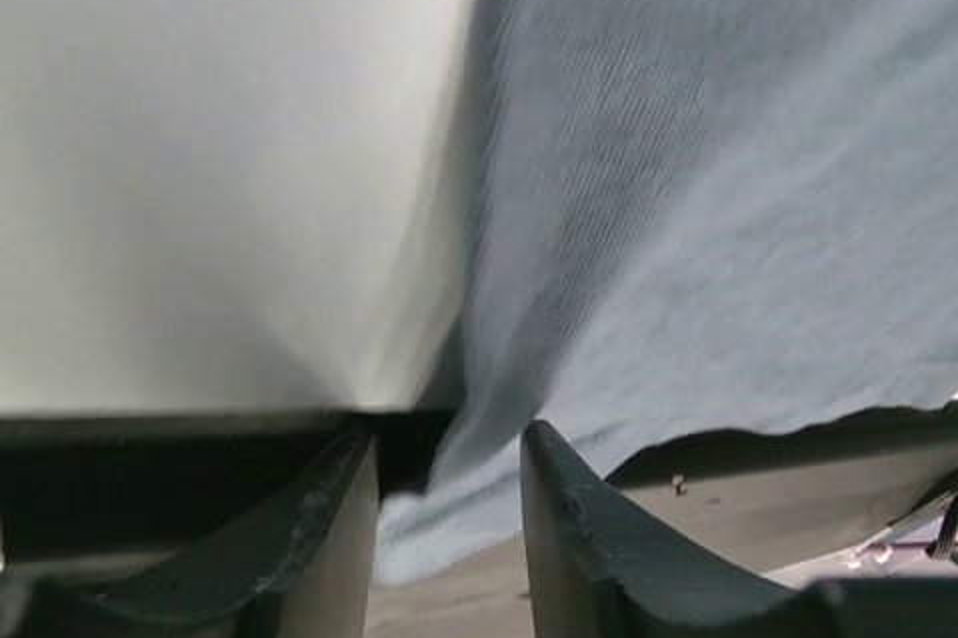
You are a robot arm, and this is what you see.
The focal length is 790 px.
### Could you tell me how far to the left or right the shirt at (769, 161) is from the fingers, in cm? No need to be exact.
Something like 5 centimeters right.

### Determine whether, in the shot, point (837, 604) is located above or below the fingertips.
In the shot, point (837, 604) is below the fingertips.

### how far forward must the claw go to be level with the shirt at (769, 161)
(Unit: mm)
Looks like 10 millimeters.

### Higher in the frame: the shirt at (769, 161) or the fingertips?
In the frame, the shirt at (769, 161) appears higher than the fingertips.

